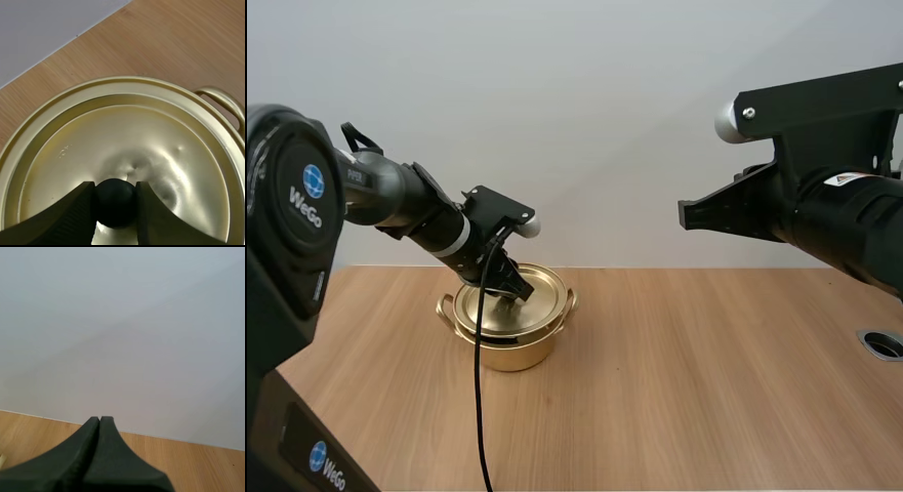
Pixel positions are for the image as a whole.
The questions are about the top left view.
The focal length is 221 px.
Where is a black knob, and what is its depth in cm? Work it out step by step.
Pixel: (115, 202)
Edge pixels: (115, 178), (115, 227)
Apparent span = 227 - 178 = 49 px
True span ≈ 2.6 cm
Depth = focal length × true span / apparent span = 221 × 2.6 / 49 = 11.7 cm
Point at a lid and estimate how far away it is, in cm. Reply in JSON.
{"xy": [141, 132], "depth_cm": 14.7}
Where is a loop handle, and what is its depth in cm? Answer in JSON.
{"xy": [231, 108], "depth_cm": 14.5}
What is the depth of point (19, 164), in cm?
13.9
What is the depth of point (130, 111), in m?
0.149
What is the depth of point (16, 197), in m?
0.139
